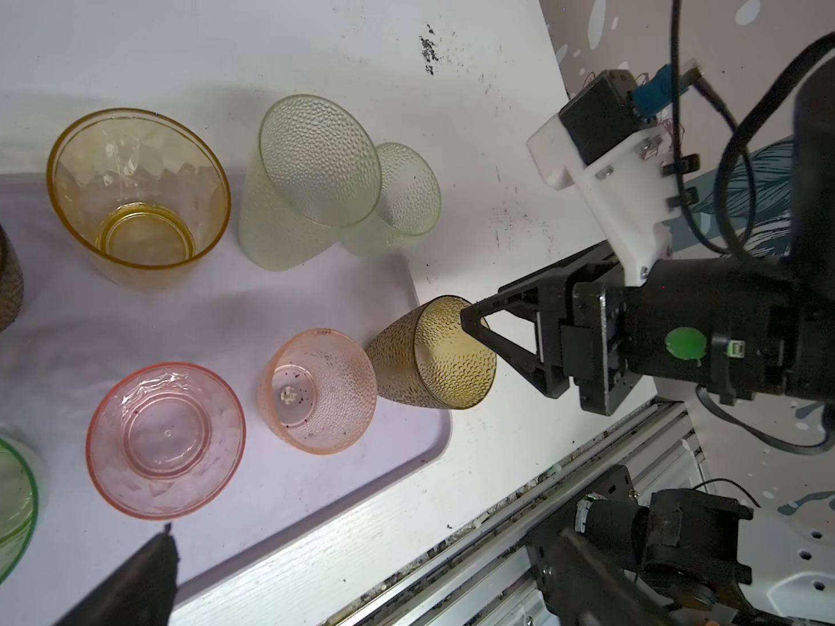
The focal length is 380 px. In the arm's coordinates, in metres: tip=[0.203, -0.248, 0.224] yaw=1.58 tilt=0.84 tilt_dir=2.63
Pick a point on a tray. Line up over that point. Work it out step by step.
Tray: pixel (26, 384)
Spot straight below the gripper: (215, 474)
Gap right in the image ≈ -0.113 m
Gap up in the image ≈ 0.055 m
Image right, in the arm's axes = (cos(yaw), sin(yaw)) = (cos(1.58), sin(1.58)) = (-0.009, 1.000)
Image up, in the arm's axes = (-sin(yaw), cos(yaw)) = (-1.000, -0.009)
Move = gap right * image right + gap up * image up = -0.113 * (-0.009, 1.000) + 0.055 * (-1.000, -0.009) = (-0.054, -0.113) m
New position = tip + move = (0.203, -0.248) + (-0.054, -0.113) = (0.149, -0.361) m
Distance to move = sqrt((-0.054)^2 + (-0.113)^2) = 0.125 m
Lined up already (within 0.02 m)? 0.125 >= 0.02, so no
